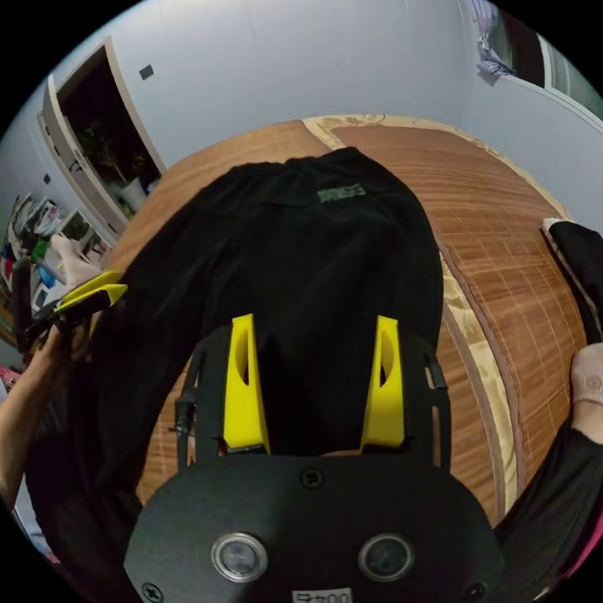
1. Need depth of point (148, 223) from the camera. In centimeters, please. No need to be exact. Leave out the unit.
54
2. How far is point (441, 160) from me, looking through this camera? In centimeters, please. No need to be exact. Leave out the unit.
45
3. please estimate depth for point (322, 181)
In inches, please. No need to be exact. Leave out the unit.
15
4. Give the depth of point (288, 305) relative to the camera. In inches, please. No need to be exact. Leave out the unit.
10
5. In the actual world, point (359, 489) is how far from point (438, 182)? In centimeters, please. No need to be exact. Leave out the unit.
56
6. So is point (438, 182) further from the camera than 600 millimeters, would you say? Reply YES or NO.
NO.
